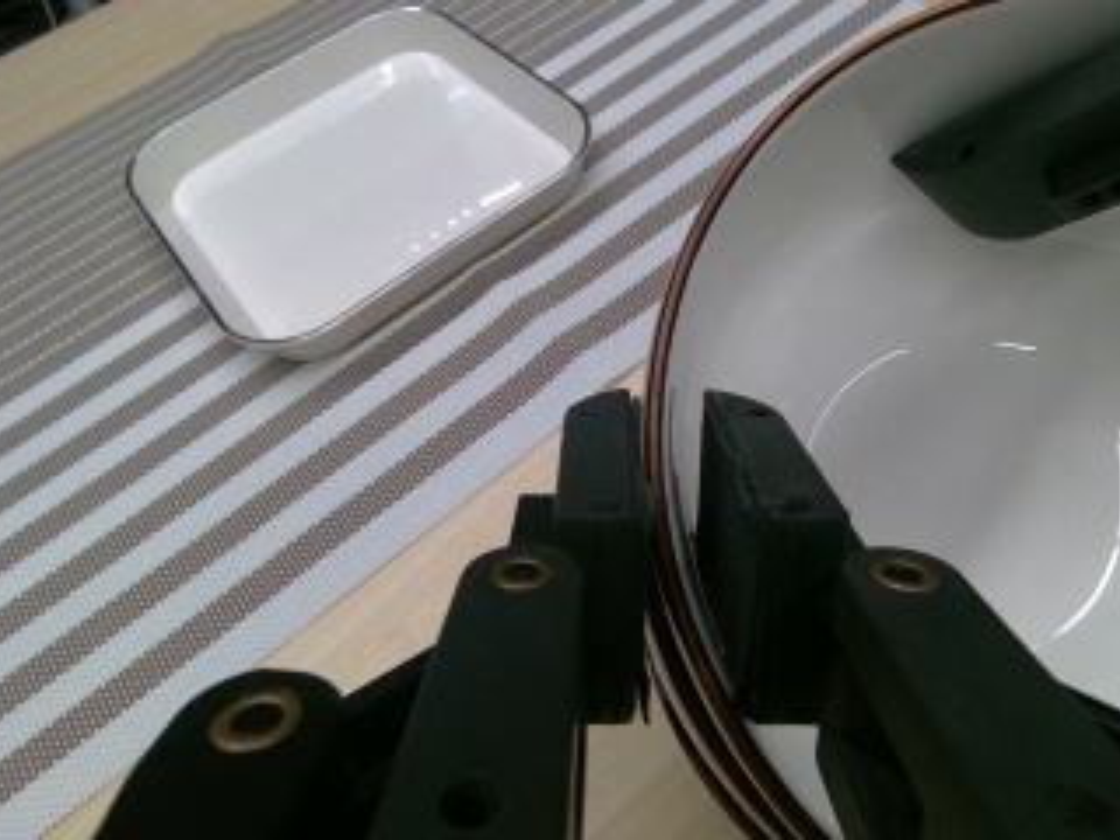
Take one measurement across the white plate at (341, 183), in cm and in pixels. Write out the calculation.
Physical size ≈ 15.1 cm
Edge pixels: (193, 278), (519, 67)
Apparent size = sqrt((519 - 193)^2 + (278 - 67)^2) = 388 px
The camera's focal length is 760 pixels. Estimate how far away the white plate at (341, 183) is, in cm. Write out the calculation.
Depth = focal length * physical size / apparent size = 760 * 15.1 / 388 = 29.6 cm
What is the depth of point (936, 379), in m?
0.159
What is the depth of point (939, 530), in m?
0.168
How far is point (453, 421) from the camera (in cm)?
24.0
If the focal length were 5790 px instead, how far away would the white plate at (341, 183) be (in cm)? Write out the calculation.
Depth = focal length * physical size / apparent size = 5790 * 15.1 / 388 = 225.3 cm
